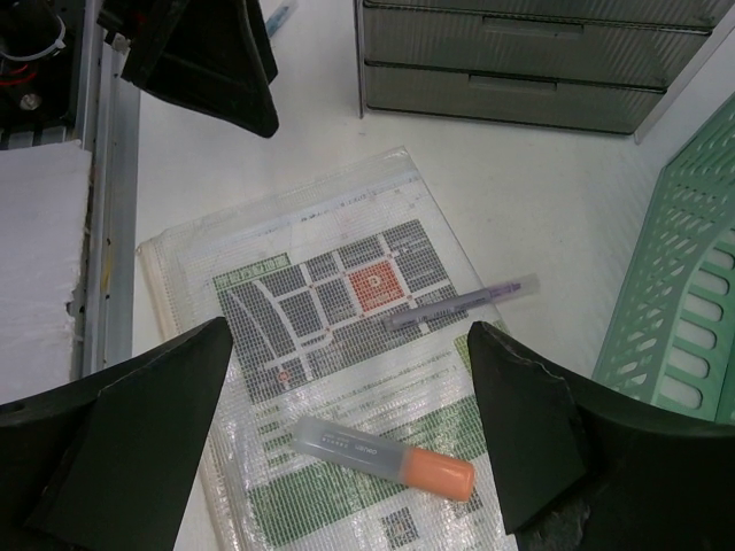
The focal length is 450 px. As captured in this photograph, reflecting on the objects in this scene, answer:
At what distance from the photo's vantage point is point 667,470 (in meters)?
0.053

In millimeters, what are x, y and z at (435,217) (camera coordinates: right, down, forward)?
(56, -53, 370)

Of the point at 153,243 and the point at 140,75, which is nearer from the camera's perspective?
the point at 140,75

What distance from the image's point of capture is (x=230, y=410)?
1.023ft

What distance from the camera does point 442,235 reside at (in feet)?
1.192

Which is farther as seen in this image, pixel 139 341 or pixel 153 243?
pixel 153 243

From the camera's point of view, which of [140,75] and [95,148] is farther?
[95,148]

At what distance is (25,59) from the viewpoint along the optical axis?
42.1 centimetres

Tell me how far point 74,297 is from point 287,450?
21.0 cm

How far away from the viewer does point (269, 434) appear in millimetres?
306

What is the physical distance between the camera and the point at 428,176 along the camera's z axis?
38.8cm

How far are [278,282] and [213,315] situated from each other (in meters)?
0.054

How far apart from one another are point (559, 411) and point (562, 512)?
0.019 meters

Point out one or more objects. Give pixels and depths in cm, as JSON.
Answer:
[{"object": "orange cap", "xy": [439, 473], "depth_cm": 27.7}, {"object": "metal rail", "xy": [102, 172], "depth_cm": 40.3}]

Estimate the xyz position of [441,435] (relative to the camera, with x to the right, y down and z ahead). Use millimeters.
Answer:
(50, 104, 303)

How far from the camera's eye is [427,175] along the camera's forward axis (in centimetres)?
38.9

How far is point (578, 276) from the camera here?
1.148 ft

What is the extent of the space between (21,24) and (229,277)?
1.033ft
